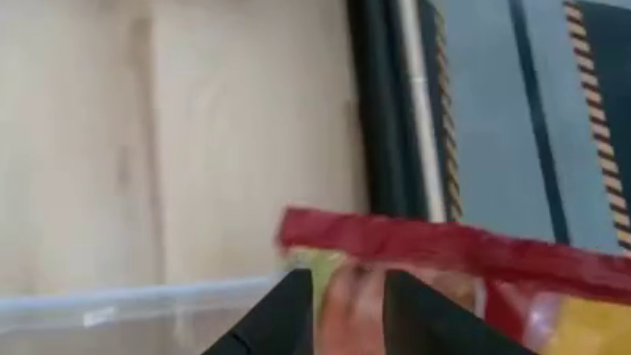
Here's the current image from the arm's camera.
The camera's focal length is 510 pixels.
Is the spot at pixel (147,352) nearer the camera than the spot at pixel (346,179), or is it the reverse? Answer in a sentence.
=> Of the spot at pixel (147,352) and the spot at pixel (346,179), the lower depth value goes to the spot at pixel (147,352).
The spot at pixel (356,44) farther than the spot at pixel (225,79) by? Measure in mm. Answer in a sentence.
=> In this image, the spot at pixel (356,44) is behind the spot at pixel (225,79) by roughly 36 mm.
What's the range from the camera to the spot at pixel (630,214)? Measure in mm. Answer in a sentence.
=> The spot at pixel (630,214) appears at a camera distance of 1927 mm.
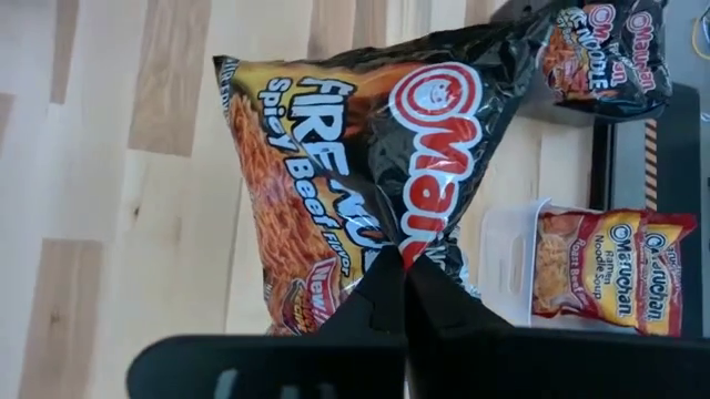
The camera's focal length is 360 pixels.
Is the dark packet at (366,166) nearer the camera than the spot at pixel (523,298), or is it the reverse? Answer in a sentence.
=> Of the dark packet at (366,166) and the spot at pixel (523,298), the lower depth value goes to the dark packet at (366,166).
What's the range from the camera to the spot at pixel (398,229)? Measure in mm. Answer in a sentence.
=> The spot at pixel (398,229) appears at a camera distance of 98 mm.
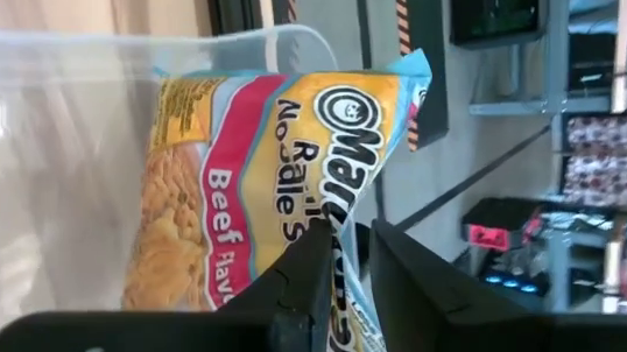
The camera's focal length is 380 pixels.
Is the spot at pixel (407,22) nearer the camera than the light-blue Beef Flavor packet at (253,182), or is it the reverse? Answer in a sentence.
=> Of the spot at pixel (407,22) and the light-blue Beef Flavor packet at (253,182), the lower depth value goes to the light-blue Beef Flavor packet at (253,182).
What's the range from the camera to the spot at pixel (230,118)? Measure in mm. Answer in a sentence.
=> The spot at pixel (230,118) appears at a camera distance of 131 mm.
